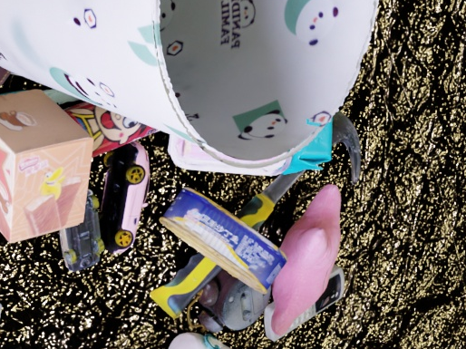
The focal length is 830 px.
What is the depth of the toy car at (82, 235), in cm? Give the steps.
Edge pixels: (87, 192), (96, 264)
True size ~ 7.5 cm
Apparent size = sqrt((96 - 87)**2 + (264 - 192)**2) = 73 px
Distance = focal length * true size / apparent size = 830 * 7.5 / 73 = 85.3 cm
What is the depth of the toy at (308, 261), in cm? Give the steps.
Edge pixels: (333, 184), (275, 338)
True size ~ 21.5 cm
Apparent size = sqrt((333 - 275)**2 + (338 - 184)**2) = 165 px
Distance = focal length * true size / apparent size = 830 * 21.5 / 165 = 108.2 cm
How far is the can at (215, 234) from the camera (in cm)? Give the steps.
Edge pixels: (172, 202), (277, 275)
True size ~ 14.6 cm
Apparent size = sqrt((277 - 172)**2 + (275 - 202)**2) = 128 px
Distance = focal length * true size / apparent size = 830 * 14.6 / 128 = 94.7 cm
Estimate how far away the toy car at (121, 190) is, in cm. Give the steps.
Edge pixels: (132, 142), (114, 253)
True size ~ 11.8 cm
Apparent size = sqrt((132 - 114)**2 + (253 - 142)**2) = 112 px
Distance = focal length * true size / apparent size = 830 * 11.8 / 112 = 87.4 cm
